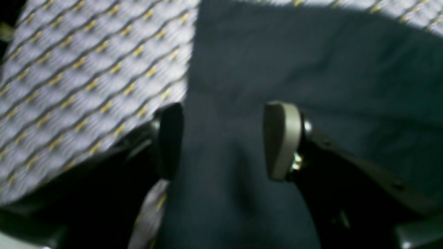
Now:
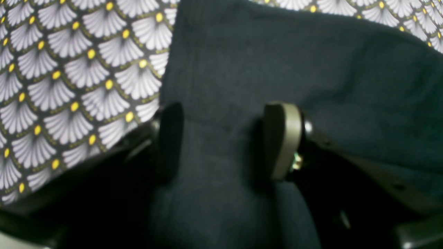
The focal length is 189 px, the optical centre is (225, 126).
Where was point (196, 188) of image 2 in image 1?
[214, 143]
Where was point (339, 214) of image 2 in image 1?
on the gripper
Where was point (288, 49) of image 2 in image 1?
[277, 39]
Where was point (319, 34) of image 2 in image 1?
[301, 25]
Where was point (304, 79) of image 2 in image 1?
[289, 61]
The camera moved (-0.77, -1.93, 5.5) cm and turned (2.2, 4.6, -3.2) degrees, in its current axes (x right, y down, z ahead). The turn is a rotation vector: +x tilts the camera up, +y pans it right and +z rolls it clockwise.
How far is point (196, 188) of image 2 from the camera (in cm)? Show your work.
Same point in image 1: (214, 143)
Lens distortion: small
Without the rotation = (214, 143) rotated by (-2.2, -4.6, 3.2) degrees = (197, 149)
Parallax in y = 149 − 188 = -39 px
Pixels from centre = 149 − 126 = 23 px
Depth = (focal length × move down − pixels from centre × move ahead) / parallax = (189 × (-1.93) − 23 × 5.5) / (-39) = (-364.77 − 126.5) / (-39) = -491.27 / (-39) = 12.6 cm
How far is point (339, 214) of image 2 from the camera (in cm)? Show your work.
Same point in image 1: it moves with the camera, so can't triangulate
Depth ≈ 6.7 cm
